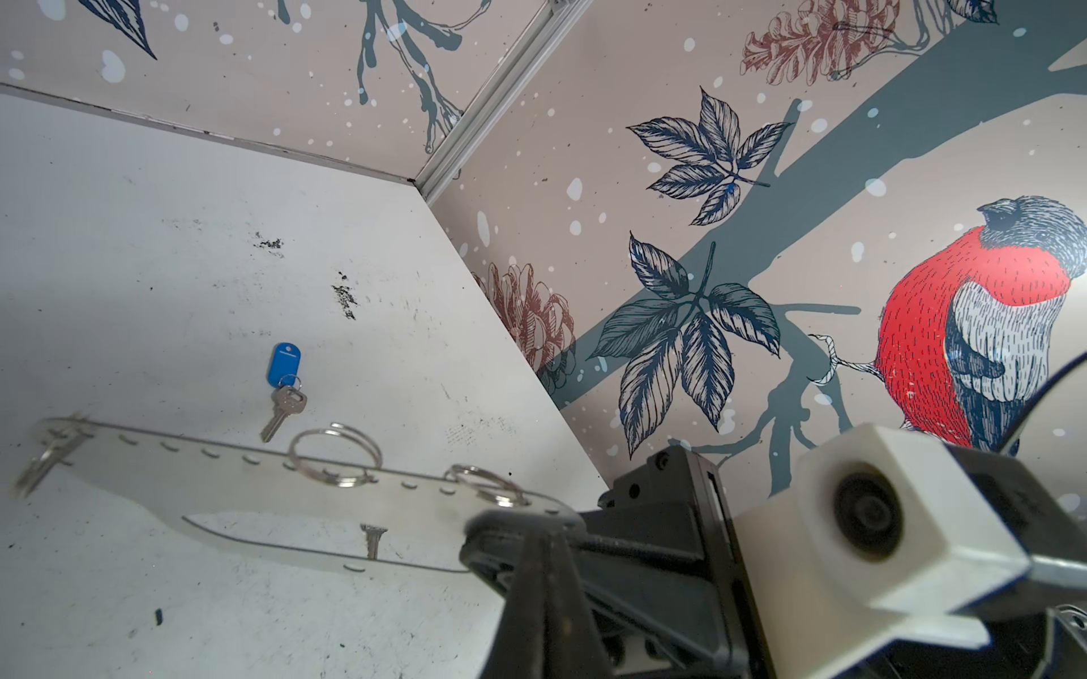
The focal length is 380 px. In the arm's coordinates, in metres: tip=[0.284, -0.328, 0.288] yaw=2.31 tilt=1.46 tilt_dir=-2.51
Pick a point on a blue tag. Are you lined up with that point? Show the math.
Blue tag: at (282, 377)
Going straight down, the gripper lands: below the picture
Gap right in the picture: about -0.070 m
Gap up in the picture: about 0.220 m
Picture right, in the arm's axes = (cos(yaw), sin(yaw)) = (cos(2.31), sin(2.31)) = (-0.674, 0.739)
Picture up, in the arm's axes = (-sin(yaw), cos(yaw)) = (-0.739, -0.674)
Move = gap right * picture right + gap up * picture up = -0.070 * (-0.674, 0.739) + 0.220 * (-0.739, -0.674) = (-0.115, -0.200) m
New position = tip + move = (0.284, -0.328) + (-0.115, -0.200) = (0.169, -0.528) m
Length of the move = sqrt((-0.115)^2 + (-0.200)^2) = 0.231 m
Lined up (within 0.02 m)? 0.231 >= 0.02, so no
